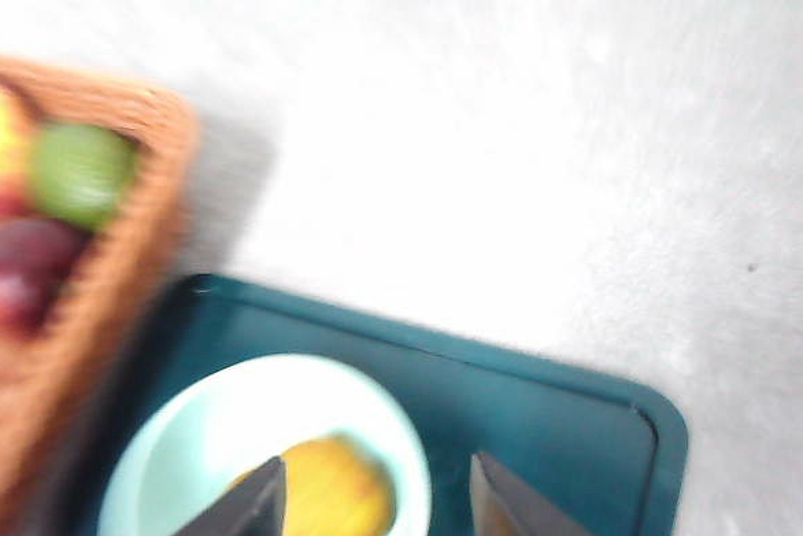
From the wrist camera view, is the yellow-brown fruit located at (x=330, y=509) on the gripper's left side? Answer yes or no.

yes

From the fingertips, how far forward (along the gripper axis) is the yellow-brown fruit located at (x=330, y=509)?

~98 mm

